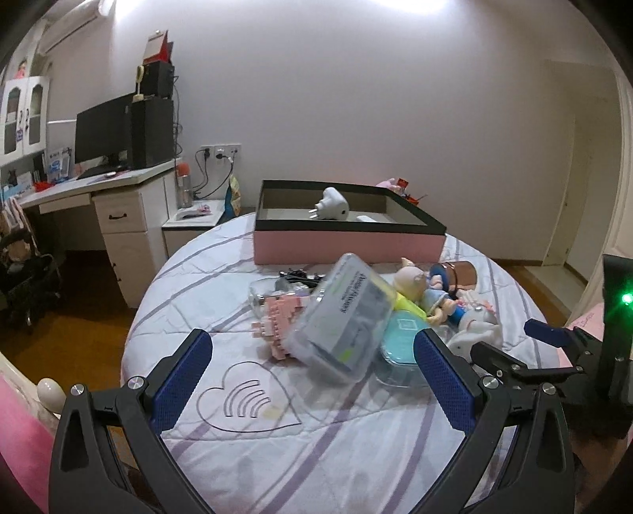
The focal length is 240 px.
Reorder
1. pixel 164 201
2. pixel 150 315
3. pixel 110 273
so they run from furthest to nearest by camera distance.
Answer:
pixel 110 273
pixel 164 201
pixel 150 315

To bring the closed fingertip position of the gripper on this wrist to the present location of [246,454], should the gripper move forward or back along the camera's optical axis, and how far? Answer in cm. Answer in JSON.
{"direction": "back", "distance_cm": 2.1}

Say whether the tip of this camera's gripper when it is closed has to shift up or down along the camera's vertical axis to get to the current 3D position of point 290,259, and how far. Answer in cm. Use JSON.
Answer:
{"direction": "up", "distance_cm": 3.7}

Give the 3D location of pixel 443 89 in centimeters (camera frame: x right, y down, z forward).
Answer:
(89.8, -115.3, 116.0)

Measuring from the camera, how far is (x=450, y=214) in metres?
1.647

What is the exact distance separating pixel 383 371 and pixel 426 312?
0.304 ft

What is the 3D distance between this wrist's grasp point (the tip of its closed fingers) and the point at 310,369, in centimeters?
6.6

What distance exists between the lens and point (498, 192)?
1.581 meters

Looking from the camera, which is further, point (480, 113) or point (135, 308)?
point (480, 113)

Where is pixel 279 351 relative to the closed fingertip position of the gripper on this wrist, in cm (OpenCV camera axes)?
(-2.3, 3.5, 4.8)

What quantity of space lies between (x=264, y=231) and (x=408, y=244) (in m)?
0.200

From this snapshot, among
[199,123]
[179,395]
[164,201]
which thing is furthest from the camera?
[199,123]

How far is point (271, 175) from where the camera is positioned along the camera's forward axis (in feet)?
4.551

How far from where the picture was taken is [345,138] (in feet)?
4.312

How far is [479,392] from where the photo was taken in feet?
0.186

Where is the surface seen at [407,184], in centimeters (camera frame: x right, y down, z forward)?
(64.2, -50.6, 147.7)

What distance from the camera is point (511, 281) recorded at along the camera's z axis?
1.029 feet

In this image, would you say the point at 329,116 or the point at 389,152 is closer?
the point at 329,116

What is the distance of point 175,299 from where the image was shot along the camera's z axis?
0.741 feet

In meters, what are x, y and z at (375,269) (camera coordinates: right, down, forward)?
(0.087, 0.011, 0.320)

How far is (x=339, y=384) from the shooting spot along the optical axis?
6.45 inches

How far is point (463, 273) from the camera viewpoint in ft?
0.842

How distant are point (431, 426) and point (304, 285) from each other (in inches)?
6.90

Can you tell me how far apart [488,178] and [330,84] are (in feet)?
4.658

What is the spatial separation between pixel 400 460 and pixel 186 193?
4.823 feet

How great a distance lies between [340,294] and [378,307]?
1.50 inches
